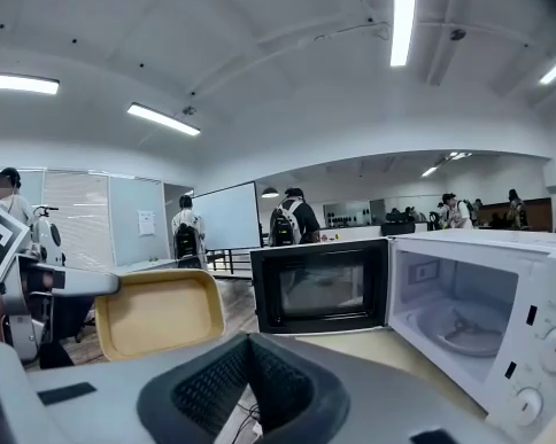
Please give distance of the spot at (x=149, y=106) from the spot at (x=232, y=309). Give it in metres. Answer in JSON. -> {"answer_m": 3.62}
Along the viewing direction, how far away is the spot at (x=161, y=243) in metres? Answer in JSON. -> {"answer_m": 2.86}
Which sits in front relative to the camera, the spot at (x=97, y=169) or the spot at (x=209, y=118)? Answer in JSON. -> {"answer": "spot at (x=97, y=169)"}
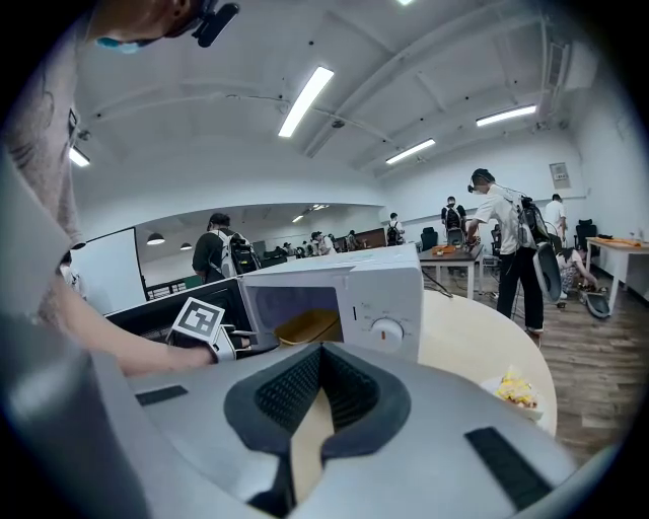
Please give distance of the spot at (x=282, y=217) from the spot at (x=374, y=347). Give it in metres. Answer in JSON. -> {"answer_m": 4.81}
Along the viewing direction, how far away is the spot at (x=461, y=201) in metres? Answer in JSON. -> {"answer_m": 2.94}
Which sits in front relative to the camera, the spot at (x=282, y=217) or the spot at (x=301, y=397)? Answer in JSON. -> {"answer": "spot at (x=301, y=397)"}
